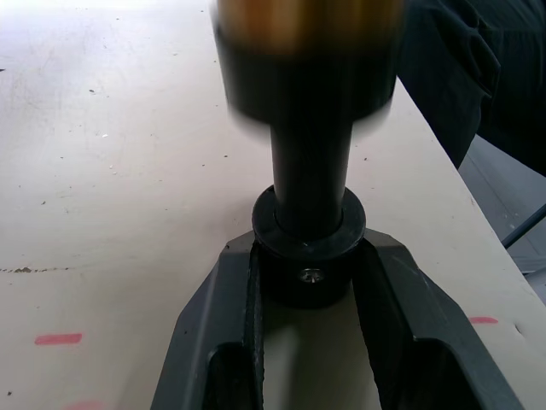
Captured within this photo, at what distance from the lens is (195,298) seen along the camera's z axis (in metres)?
0.07

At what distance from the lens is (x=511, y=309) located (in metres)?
0.10

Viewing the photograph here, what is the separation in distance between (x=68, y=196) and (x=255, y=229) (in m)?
0.08

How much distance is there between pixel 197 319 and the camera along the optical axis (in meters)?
0.06

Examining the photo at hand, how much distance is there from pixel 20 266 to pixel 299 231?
3.46 inches

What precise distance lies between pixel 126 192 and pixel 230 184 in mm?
38

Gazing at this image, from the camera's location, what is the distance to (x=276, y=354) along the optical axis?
3.34 inches

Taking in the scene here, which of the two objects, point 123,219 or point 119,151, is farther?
point 119,151

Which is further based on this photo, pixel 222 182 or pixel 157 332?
pixel 222 182

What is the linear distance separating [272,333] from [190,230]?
0.04 meters

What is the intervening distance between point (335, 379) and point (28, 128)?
0.16m

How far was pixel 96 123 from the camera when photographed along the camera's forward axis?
0.15 m

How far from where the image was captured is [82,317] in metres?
0.09

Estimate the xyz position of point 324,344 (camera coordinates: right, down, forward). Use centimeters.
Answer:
(1.4, 3.7, 8.7)

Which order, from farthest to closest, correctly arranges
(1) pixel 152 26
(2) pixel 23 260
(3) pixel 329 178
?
(1) pixel 152 26, (2) pixel 23 260, (3) pixel 329 178

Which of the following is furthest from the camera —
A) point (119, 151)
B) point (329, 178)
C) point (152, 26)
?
point (152, 26)

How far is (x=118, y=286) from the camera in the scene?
0.316 ft

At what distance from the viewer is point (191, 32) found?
0.706 ft

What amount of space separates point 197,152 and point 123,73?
0.268 feet

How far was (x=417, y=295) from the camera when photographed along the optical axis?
0.06 meters

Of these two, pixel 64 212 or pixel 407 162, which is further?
pixel 407 162

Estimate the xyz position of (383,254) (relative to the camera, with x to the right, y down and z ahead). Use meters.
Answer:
(0.025, 0.011, 0.074)

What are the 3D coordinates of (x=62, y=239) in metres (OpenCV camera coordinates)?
(-0.068, 0.012, 0.108)
